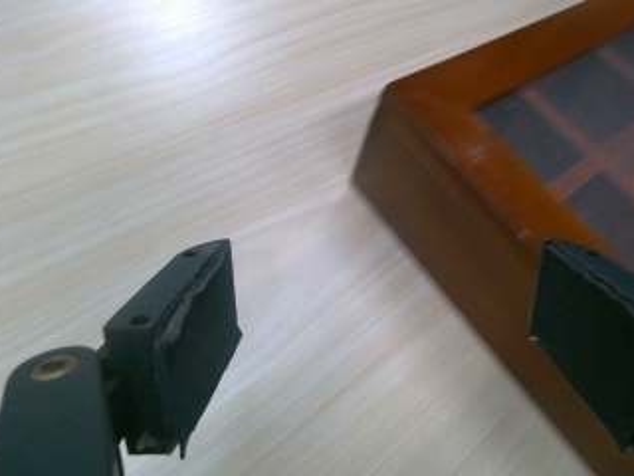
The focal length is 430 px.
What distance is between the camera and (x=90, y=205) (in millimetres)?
184

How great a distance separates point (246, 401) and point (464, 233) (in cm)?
10.2

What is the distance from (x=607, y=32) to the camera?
0.671 feet

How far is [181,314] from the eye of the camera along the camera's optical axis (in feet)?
0.234

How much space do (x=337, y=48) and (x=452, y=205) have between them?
141 millimetres

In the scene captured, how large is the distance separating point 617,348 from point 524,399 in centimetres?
11.7

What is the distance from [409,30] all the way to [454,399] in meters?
0.223

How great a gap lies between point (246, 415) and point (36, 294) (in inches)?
3.52

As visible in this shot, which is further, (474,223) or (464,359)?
(464,359)

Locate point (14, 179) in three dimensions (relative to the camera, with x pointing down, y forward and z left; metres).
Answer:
(-0.024, 0.184, 0.125)

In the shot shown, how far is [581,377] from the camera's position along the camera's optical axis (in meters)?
0.078

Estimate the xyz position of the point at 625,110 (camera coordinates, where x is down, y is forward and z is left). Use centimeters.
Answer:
(-6.1, 19.3, -14.6)

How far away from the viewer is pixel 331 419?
0.157 metres

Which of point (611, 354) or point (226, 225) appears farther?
point (226, 225)

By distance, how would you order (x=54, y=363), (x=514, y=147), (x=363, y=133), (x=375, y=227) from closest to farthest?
(x=54, y=363) → (x=514, y=147) → (x=375, y=227) → (x=363, y=133)

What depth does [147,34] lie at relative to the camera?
0.235 m

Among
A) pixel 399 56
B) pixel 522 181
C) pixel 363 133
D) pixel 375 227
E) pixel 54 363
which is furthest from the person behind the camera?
pixel 399 56

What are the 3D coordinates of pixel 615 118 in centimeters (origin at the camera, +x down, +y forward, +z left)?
(-5.6, 19.0, -13.8)

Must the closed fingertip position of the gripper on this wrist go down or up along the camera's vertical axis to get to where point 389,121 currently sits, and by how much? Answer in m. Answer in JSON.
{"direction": "up", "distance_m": 0.053}

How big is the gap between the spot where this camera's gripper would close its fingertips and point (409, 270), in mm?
82

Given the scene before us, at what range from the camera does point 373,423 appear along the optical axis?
158 millimetres

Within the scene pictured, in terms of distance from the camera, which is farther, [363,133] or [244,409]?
[363,133]

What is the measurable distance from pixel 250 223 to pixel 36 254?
0.082 meters

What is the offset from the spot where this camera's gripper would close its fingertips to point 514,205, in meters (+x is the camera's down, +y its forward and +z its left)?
(-0.019, 0.032, -0.052)

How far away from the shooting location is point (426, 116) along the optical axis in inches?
6.24

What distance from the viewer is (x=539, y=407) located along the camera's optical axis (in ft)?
0.549

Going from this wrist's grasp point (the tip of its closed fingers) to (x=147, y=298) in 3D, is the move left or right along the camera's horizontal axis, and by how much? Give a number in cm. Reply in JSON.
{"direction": "left", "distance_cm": 4.4}
